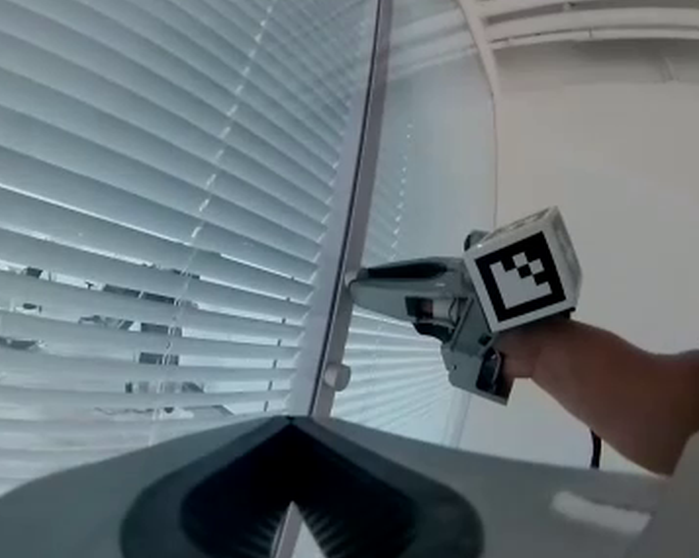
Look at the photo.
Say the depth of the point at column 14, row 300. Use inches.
That's 4.1 inches.
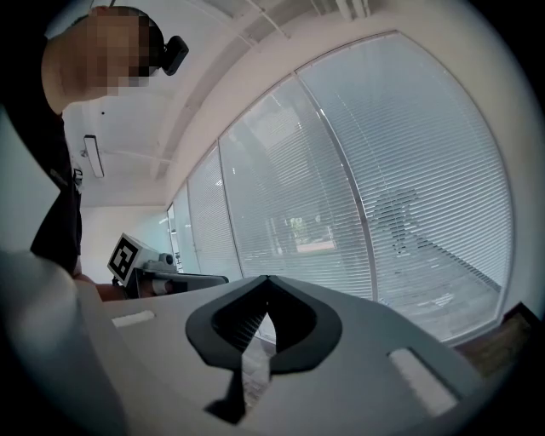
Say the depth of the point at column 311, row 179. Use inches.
That's 30.4 inches.
